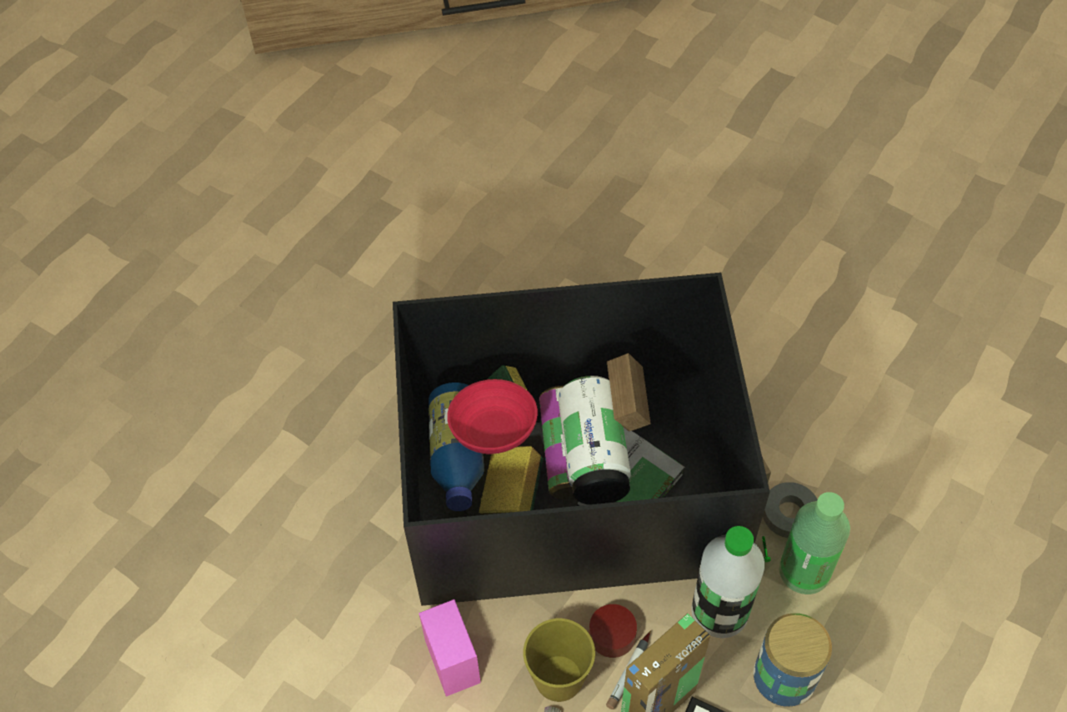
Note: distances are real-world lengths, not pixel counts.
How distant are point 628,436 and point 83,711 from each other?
73.8 cm

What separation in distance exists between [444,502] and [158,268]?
1.873 feet

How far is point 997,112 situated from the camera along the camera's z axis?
6.635ft

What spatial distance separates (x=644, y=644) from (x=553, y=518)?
0.235m

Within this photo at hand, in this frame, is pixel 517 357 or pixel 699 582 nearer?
pixel 699 582

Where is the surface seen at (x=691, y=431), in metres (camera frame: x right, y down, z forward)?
(0.208, 0.099, 1.718)

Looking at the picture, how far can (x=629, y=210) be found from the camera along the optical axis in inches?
75.88

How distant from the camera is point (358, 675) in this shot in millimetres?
1547

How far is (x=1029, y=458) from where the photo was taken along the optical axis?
66.60 inches

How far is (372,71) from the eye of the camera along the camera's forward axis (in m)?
2.092

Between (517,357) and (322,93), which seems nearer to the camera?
(517,357)

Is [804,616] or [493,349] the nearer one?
[804,616]

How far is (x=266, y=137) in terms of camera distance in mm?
2017

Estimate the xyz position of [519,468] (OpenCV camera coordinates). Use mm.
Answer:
(-17, 138, 1608)

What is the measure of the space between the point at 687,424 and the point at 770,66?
0.682m

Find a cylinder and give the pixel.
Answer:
(613, 630)

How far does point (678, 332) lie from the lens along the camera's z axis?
1.681 m

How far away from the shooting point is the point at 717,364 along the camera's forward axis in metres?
1.645
